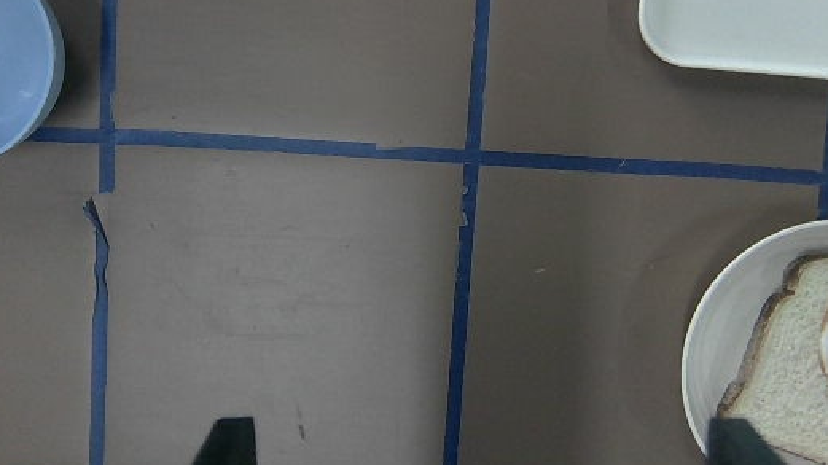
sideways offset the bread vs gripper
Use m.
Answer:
0.227m to the right.
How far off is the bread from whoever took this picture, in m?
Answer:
0.487m.
